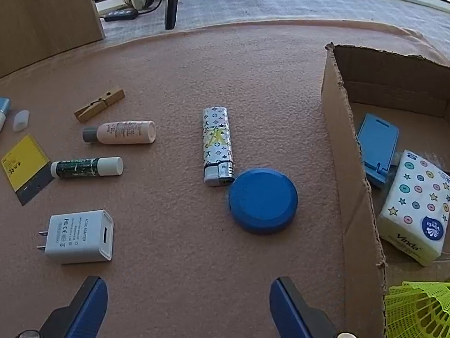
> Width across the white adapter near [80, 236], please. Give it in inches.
I'd say 1.5 in.
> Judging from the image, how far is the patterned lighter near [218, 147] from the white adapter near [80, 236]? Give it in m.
0.127 m
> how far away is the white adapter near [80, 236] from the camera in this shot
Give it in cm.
The depth is 19.6 cm.
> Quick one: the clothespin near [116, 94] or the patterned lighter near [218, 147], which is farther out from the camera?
That's the clothespin.
